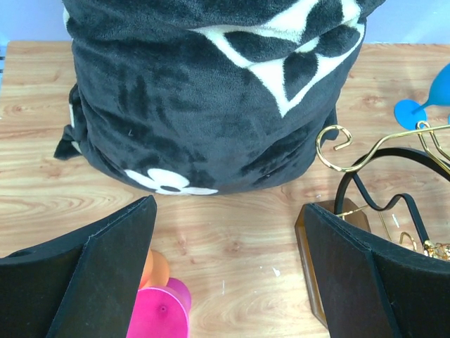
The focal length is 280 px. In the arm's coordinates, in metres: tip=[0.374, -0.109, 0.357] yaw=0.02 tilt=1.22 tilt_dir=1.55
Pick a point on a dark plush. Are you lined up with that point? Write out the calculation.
Dark plush: at (200, 96)
Where the gripper would land, going straight down: (208, 249)
Gap right in the image ≈ -0.020 m
Gap up in the image ≈ 0.099 m
Image right, in the arm's axes = (cos(yaw), sin(yaw)) = (cos(0.02), sin(0.02)) = (1.000, 0.020)
Image up, in the arm's axes = (-sin(yaw), cos(yaw)) = (-0.020, 1.000)
Move = gap right × image right + gap up × image up = -0.020 × (1.000, 0.020) + 0.099 × (-0.020, 1.000) = (-0.022, 0.099) m
Target = tip + move = (0.374, -0.109) + (-0.022, 0.099) = (0.352, -0.010) m
Length of the move = √((-0.022)² + 0.099²) = 0.101 m
Lined up (within 0.02 m)? 0.101 ≥ 0.02, so no
